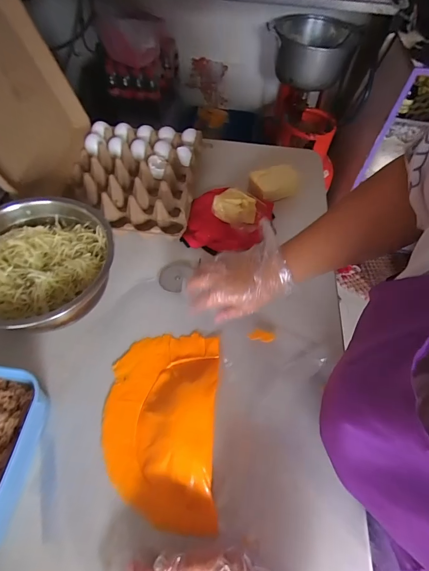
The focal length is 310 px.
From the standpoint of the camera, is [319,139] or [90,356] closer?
[90,356]

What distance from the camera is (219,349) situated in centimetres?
46.7

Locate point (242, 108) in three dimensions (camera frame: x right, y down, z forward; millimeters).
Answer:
(147, -918, 1629)

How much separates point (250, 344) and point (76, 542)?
311 millimetres

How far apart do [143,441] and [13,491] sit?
14.6 cm

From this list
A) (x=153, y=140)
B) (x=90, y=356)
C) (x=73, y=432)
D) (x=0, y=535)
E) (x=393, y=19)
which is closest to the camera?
(x=0, y=535)

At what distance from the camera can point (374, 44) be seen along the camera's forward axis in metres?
1.110

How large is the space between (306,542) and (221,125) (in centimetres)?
161.1

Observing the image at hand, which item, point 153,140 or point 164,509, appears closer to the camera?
point 164,509

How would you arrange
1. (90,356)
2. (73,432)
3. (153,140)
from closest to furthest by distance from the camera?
(73,432)
(90,356)
(153,140)

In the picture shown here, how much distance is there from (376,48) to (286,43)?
1.049ft

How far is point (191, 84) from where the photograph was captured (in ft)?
5.149

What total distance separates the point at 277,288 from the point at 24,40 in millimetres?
622

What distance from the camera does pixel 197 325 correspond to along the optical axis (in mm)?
486

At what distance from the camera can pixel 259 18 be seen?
127.3 cm

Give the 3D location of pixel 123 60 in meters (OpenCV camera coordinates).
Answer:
(-0.361, -0.898, 1.252)

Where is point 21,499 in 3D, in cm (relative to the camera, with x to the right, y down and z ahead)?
(-21.6, 23.9, 35.0)

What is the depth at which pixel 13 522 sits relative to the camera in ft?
1.107

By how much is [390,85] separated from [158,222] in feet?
3.178

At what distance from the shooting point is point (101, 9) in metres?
1.116

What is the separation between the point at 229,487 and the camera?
0.390 m

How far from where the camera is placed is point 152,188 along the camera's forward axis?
25.67 inches

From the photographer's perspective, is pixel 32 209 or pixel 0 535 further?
pixel 32 209
